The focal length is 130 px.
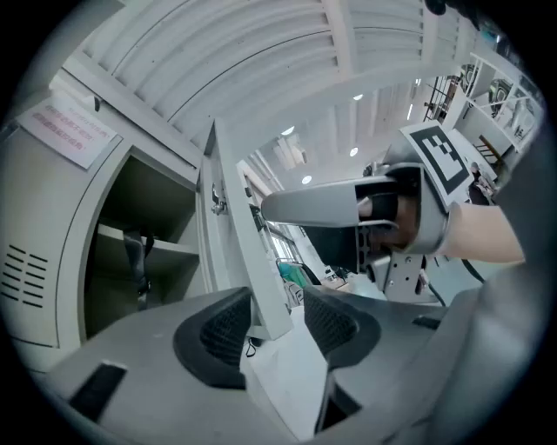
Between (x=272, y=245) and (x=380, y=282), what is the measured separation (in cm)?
290.5

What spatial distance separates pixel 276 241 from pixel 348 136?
5.275m

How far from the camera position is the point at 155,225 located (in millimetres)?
434

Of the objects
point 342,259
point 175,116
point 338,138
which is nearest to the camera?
point 342,259

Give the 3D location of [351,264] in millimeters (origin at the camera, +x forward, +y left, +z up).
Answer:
(126, -79, -49)

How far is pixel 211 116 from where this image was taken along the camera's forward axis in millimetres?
972

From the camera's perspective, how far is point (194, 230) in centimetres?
41.1

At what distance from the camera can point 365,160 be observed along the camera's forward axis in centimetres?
609.2

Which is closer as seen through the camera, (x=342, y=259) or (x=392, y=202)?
(x=392, y=202)

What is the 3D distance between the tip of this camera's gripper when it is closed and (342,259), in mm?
66

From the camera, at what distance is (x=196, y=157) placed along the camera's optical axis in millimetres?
1102

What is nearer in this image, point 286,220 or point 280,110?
point 286,220

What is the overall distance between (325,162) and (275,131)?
17.107 feet

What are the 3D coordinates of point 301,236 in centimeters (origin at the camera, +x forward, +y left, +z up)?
(630.6, -118.7, -84.6)

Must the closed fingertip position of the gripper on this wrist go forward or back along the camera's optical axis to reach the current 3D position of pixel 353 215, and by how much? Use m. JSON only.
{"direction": "back", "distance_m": 0.030}

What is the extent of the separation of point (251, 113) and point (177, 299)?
153.6cm

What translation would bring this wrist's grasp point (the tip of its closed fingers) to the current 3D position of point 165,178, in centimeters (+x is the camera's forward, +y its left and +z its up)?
(21.2, 34.9, 17.9)

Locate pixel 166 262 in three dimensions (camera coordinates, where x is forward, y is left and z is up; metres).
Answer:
(0.301, 0.316, -0.122)

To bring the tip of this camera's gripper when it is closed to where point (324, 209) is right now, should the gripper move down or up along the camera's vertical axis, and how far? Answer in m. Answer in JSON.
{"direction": "up", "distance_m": 0.061}

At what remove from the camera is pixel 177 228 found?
47.6 centimetres

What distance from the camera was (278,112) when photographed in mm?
968

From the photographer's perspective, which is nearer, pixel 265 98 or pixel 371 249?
pixel 371 249

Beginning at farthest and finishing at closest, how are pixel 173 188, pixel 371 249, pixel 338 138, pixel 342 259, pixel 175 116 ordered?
pixel 338 138 → pixel 175 116 → pixel 173 188 → pixel 342 259 → pixel 371 249

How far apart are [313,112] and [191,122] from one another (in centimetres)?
116.5

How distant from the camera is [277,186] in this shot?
5.372m

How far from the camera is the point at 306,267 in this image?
7.651 ft

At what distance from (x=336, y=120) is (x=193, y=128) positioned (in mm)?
4959
